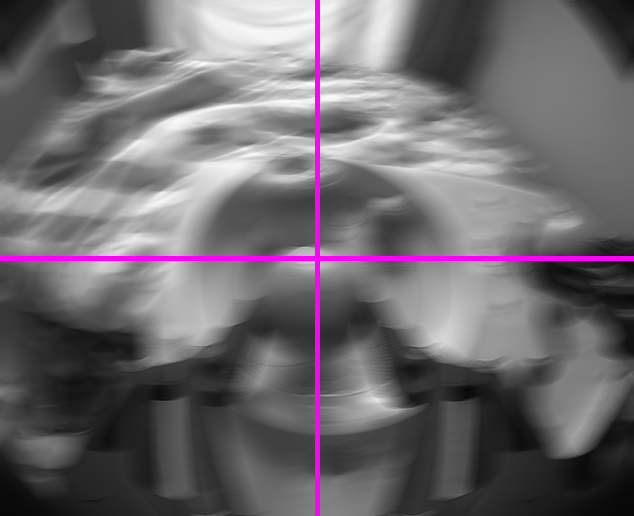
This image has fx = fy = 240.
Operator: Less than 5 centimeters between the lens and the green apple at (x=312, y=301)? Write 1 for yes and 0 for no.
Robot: 0
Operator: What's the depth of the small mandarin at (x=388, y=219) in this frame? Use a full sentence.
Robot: From the viewpoint of this photo, the small mandarin at (x=388, y=219) is 17.3 centimeters away.
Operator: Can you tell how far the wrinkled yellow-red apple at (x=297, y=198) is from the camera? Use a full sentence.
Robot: Relative to the camera, the wrinkled yellow-red apple at (x=297, y=198) sits at a depth of 13.1 centimeters.
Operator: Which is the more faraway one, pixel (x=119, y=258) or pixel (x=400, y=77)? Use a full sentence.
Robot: Out of pixel (x=119, y=258) and pixel (x=400, y=77), the one further from the camera is pixel (x=400, y=77).
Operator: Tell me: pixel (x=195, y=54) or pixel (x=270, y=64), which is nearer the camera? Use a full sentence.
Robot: Comparing how far pixel (x=195, y=54) and pixel (x=270, y=64) are from the camera, the nearer is pixel (x=270, y=64).
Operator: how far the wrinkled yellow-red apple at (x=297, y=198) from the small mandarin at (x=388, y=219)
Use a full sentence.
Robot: The small mandarin at (x=388, y=219) lies at a distance from the wrinkled yellow-red apple at (x=297, y=198) of about 7.7 centimeters.
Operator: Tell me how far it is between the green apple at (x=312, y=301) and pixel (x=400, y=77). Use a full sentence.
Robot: In the real scene, the green apple at (x=312, y=301) and pixel (x=400, y=77) are separated by 125.1 centimeters, point to point.
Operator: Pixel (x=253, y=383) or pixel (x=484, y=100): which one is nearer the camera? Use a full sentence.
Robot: Of pixel (x=253, y=383) and pixel (x=484, y=100), the one in front from the camera's view is pixel (x=253, y=383).
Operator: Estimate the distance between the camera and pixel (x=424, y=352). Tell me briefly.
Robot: Pixel (x=424, y=352) sits 7.5 centimeters from the camera.
